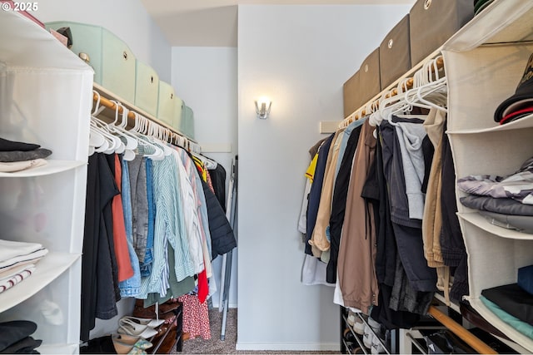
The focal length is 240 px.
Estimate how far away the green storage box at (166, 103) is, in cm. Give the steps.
Opposite edges: (167, 83), (165, 123)
Physical size ≈ 27.0 cm
Size in the image = sqrt((167 - 165)^2 + (123 - 83)^2) = 40 px
Depth = focal length * physical size / size in the image = 240 * 27.0 / 40 = 162.0 cm
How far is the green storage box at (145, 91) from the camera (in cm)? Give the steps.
Opposite edges: (136, 59), (156, 116)
Physical size ≈ 34.7 cm
Size in the image = sqrt((156 - 136)^2 + (116 - 59)^2) = 60 px
Depth = focal length * physical size / size in the image = 240 * 34.7 / 60 = 138.8 cm
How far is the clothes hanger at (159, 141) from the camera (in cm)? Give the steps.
Opposite edges: (152, 122), (163, 157)
Physical size ≈ 20.8 cm
Size in the image = sqrt((163 - 152)^2 + (157 - 122)^2) = 37 px
Depth = focal length * physical size / size in the image = 240 * 20.8 / 37 = 134.9 cm
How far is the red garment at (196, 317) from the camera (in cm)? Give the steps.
Opposite edges: (188, 294), (194, 338)
Physical size ≈ 33.1 cm
Size in the image = sqrt((194 - 188)^2 + (338 - 294)^2) = 44 px
Depth = focal length * physical size / size in the image = 240 * 33.1 / 44 = 180.5 cm
